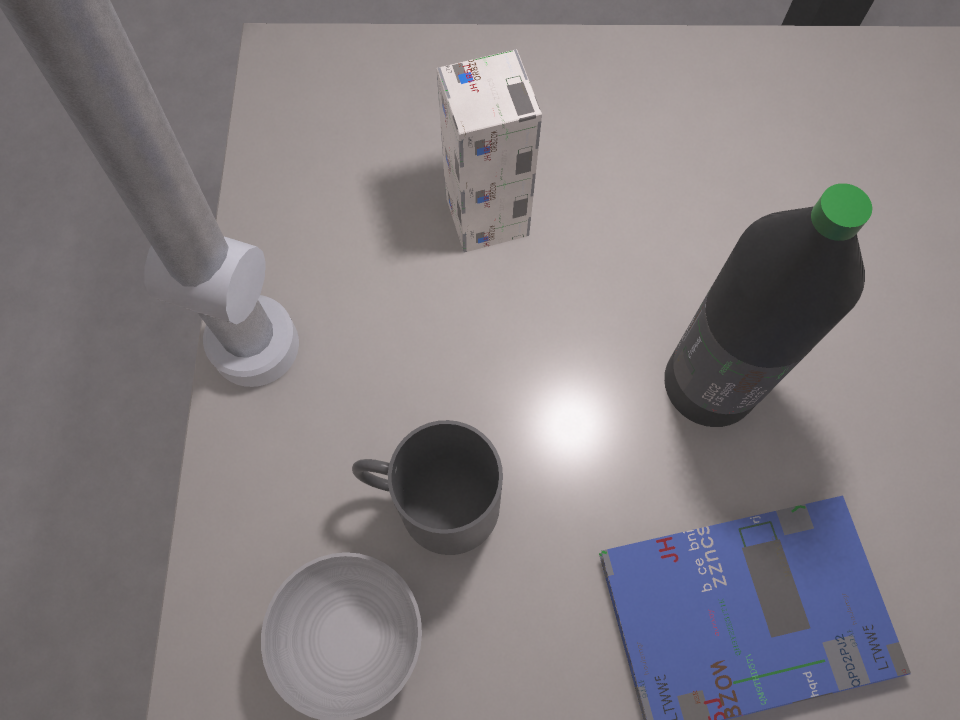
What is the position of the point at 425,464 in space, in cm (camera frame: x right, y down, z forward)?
(-4.9, 9.3, 74.5)

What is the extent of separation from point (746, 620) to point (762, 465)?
14.0 cm

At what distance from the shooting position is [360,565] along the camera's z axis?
0.690 metres

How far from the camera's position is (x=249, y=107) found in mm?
896

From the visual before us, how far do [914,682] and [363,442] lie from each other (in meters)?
0.507

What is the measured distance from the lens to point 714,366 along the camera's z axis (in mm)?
658

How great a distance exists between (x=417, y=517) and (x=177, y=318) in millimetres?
1263

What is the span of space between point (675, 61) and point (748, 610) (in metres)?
0.581

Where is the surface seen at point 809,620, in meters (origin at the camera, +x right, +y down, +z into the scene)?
(0.272, 0.215, 0.690)

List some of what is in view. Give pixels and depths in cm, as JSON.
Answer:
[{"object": "bowl", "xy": [341, 636], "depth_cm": 69.8}, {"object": "bottle", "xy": [770, 307], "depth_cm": 55.0}]

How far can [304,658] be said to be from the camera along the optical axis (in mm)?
686

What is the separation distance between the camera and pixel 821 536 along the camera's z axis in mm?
714

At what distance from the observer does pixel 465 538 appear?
659mm

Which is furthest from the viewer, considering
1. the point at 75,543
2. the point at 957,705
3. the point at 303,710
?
the point at 75,543

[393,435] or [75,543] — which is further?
[75,543]

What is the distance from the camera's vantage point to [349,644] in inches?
27.38

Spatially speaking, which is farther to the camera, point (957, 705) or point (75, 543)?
point (75, 543)

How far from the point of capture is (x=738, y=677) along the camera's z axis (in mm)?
674
